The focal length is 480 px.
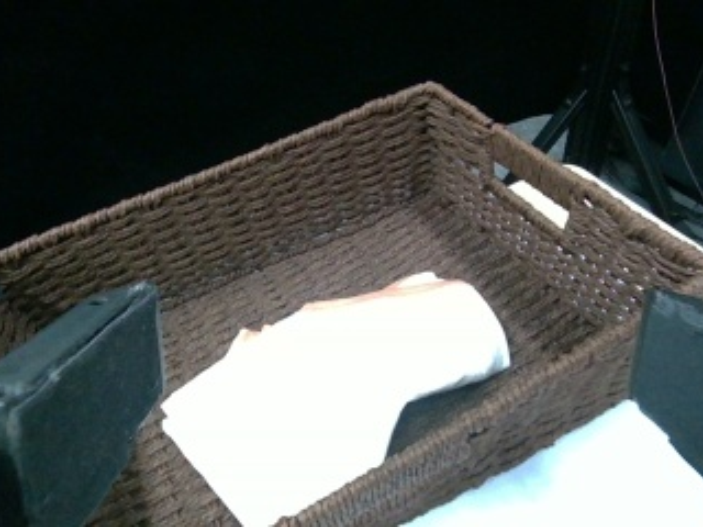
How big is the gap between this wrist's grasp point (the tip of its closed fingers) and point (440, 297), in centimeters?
24.6

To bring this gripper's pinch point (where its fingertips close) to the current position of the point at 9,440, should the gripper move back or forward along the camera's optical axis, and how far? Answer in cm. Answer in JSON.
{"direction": "back", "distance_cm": 5.8}

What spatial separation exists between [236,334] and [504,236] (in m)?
0.237

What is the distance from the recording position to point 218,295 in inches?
16.78

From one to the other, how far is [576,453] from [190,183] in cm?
32.2

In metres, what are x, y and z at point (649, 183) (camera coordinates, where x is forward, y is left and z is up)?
(1.254, -0.782, 0.210)

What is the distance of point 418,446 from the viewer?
20.8 centimetres

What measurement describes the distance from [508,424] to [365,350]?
0.129 metres

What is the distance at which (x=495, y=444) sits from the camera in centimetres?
25.3

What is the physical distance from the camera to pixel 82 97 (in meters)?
0.841

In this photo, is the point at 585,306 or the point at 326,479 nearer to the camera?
the point at 326,479

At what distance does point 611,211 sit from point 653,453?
0.152 meters

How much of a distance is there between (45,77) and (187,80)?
23.6 centimetres

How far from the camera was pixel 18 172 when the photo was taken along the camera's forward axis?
86.9 cm

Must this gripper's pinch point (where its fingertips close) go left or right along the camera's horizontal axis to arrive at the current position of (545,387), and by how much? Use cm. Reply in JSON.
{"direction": "right", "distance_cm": 8.1}

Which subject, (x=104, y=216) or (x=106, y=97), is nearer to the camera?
(x=104, y=216)

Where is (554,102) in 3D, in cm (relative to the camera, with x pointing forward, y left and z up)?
(139.4, -59.3, 47.1)

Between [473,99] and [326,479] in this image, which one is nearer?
[326,479]

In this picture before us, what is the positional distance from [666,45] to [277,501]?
4.307 ft

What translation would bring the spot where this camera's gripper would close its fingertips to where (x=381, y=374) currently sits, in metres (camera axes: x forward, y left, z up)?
(0.213, -0.013, -0.067)

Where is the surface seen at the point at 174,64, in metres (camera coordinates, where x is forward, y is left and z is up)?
(0.874, 0.327, 0.367)

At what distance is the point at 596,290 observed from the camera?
1.036 ft

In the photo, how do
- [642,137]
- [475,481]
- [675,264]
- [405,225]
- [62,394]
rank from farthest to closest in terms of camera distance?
[642,137] → [405,225] → [475,481] → [675,264] → [62,394]

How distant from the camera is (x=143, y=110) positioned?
901 mm

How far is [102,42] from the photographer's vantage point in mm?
802

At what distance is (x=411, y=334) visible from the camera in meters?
0.338

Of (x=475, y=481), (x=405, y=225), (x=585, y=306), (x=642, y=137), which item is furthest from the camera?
(x=642, y=137)
